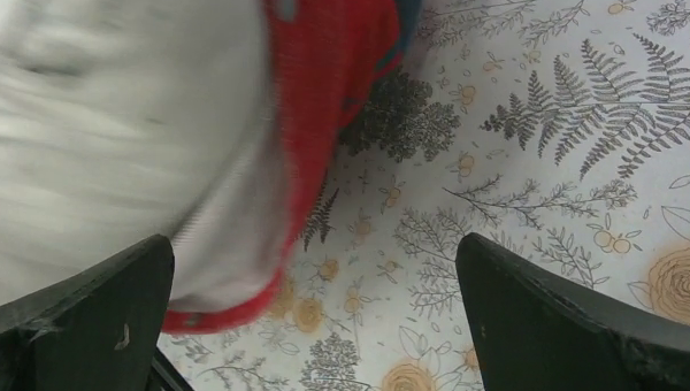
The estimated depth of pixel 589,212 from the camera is 30.1 cm.
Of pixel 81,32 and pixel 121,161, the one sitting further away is pixel 121,161.
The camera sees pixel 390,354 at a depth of 34.4 cm.
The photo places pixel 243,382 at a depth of 41.4 cm.
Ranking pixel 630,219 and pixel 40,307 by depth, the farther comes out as pixel 630,219.
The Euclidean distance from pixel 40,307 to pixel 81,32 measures 10.3 cm.
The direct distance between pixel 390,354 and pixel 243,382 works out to 14.4 cm.
